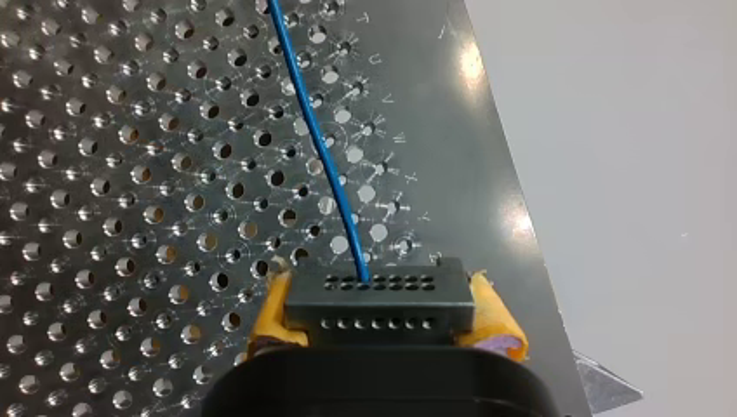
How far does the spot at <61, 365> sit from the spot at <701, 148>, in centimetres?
It's about 32.9 centimetres.
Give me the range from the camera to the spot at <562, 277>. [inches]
Around 10.4 inches.
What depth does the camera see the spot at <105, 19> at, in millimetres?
250 millimetres or so.
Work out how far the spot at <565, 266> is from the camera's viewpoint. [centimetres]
Around 26.4 centimetres.
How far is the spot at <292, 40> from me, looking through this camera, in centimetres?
Roughly 25.1 centimetres.
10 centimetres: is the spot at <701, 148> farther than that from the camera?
yes
